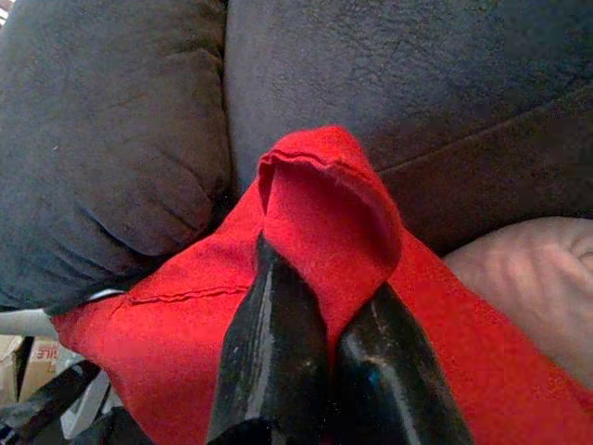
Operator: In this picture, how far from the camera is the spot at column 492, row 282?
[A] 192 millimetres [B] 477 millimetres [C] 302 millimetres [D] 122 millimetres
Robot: [A]
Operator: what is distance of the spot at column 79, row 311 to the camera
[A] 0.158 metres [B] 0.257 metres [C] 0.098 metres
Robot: [B]
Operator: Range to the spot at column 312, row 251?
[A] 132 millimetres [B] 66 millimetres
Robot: [B]
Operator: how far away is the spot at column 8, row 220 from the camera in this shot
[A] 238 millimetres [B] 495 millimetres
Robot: [A]
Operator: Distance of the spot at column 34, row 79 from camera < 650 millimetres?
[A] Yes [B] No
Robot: [A]
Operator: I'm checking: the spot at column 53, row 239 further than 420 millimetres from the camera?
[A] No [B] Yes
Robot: [A]
